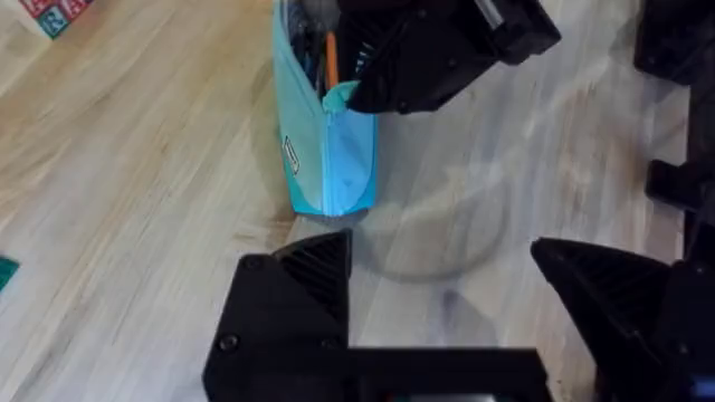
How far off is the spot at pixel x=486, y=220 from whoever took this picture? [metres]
Approximately 0.392 m
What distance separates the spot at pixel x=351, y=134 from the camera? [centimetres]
Approximately 31.3 cm
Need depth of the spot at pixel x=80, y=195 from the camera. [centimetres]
Approximately 37.1 cm
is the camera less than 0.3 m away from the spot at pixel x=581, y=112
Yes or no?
No
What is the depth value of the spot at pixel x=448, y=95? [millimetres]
Approximately 229 mm
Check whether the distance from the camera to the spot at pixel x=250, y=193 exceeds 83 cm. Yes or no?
No
